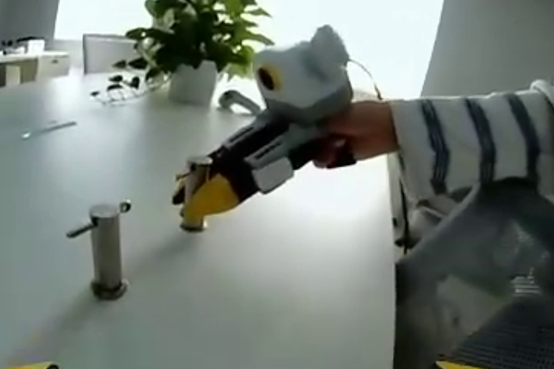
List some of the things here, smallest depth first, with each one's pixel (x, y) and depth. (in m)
1. metal cylindrical pin: [103, 227], 0.183 m
2. metal cylindrical pin: [198, 167], 0.269 m

